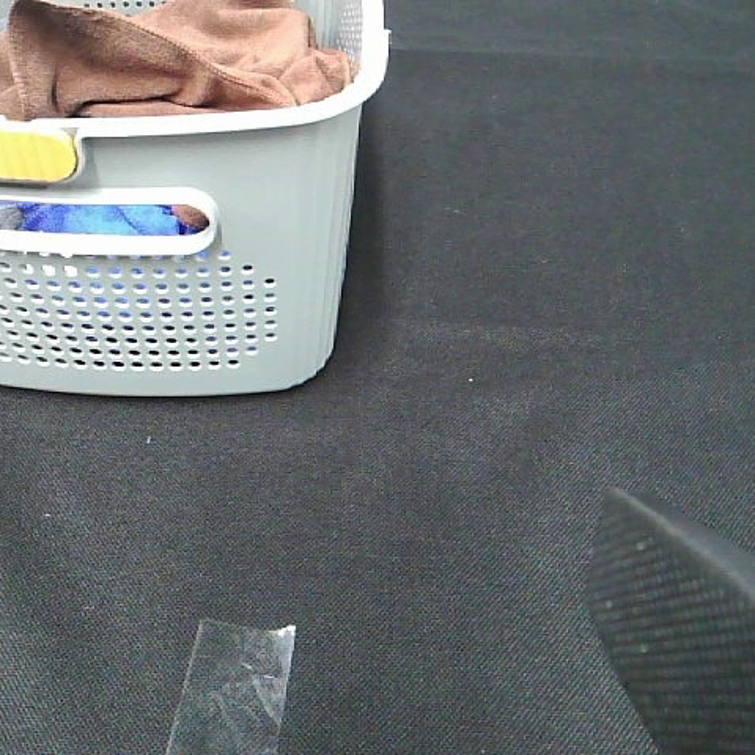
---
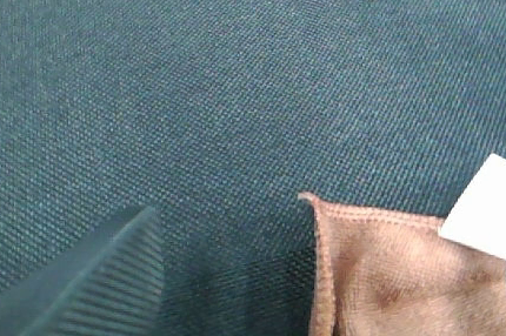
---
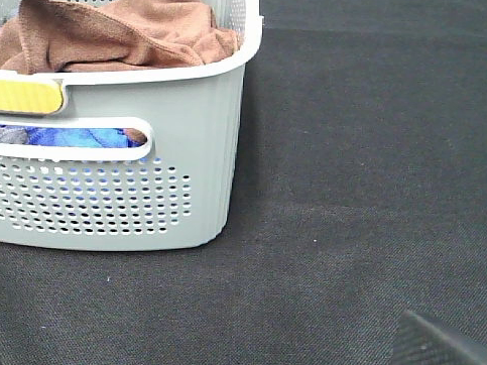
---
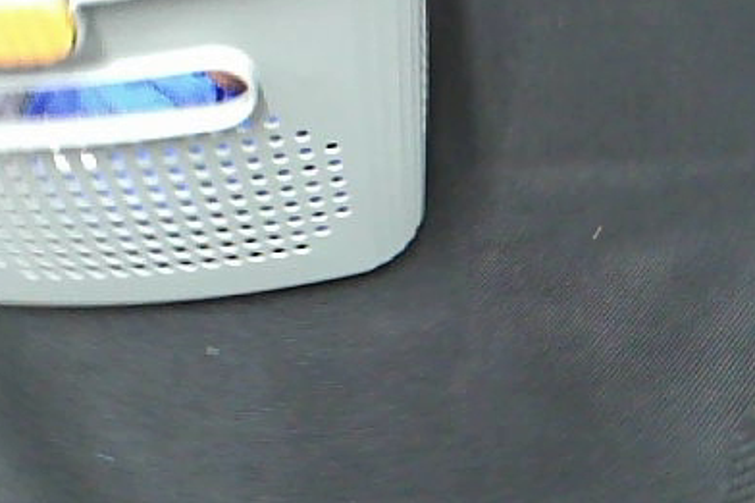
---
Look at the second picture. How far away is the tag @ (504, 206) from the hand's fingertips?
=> about 8.9 cm
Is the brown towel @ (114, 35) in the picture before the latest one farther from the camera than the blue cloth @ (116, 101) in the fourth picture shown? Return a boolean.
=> true
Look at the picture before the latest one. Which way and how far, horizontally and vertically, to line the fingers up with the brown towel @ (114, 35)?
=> left: 7.3 cm / up: 6.5 cm
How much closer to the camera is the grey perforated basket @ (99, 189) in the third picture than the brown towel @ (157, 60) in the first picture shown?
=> 10.7 cm
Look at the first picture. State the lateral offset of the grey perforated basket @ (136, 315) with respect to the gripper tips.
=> left: 7.0 cm
